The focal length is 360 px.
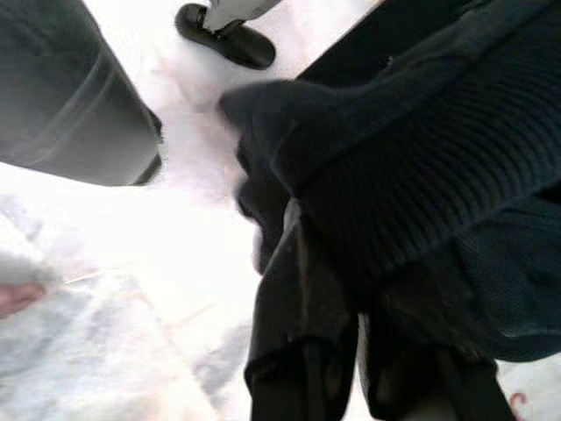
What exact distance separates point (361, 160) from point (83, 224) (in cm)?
69.3

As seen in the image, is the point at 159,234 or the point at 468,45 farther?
the point at 159,234

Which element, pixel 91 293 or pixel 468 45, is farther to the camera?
pixel 91 293

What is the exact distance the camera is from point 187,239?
0.688m

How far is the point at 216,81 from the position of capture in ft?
2.197

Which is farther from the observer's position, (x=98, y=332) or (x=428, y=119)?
(x=98, y=332)

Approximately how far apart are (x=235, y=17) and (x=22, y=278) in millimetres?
586

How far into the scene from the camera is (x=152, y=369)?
27.74 inches

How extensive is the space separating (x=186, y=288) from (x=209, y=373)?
0.189 metres

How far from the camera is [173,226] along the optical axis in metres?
0.682

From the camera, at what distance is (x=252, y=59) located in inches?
26.04

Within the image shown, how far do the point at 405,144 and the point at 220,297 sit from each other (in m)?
0.697

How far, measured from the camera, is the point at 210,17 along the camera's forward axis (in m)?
0.551

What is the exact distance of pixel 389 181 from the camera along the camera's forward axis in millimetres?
63

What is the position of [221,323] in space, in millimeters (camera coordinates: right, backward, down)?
(-122, -725, 238)

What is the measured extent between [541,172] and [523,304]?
0.176ft

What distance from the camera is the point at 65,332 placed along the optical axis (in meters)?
0.664

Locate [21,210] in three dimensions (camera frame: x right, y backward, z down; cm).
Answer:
(-45.6, -61.8, 0.6)

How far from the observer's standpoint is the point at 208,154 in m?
0.682

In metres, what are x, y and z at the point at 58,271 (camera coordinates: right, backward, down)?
(-0.411, -0.649, 0.118)

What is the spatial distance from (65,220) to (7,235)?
9.6 centimetres
